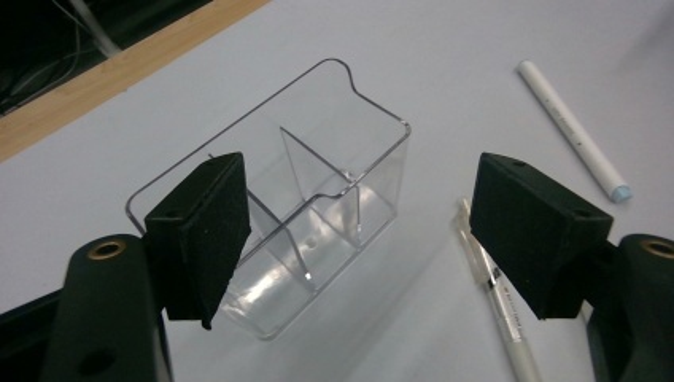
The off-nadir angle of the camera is 34 degrees.
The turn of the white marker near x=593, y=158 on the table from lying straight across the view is 79 degrees.
